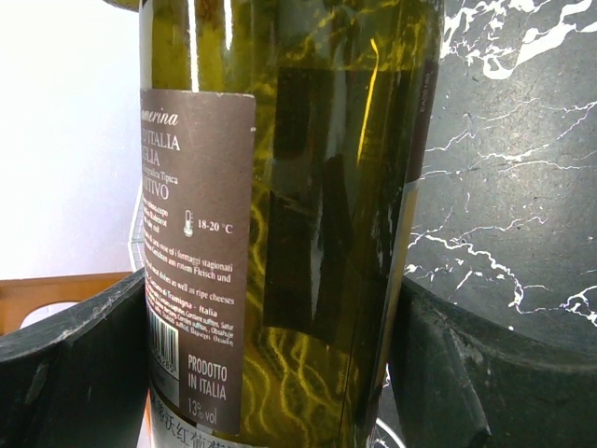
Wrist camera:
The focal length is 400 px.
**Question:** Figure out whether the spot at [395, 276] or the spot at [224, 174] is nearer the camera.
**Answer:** the spot at [224, 174]

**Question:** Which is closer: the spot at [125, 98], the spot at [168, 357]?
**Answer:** the spot at [168, 357]

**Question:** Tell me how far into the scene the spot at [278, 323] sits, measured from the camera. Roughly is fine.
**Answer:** 4 inches

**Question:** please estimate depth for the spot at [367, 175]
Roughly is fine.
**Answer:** 4 inches

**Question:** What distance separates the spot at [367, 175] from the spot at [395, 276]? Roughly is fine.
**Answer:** 1 inch

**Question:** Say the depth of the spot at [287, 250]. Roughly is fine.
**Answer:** 3 inches

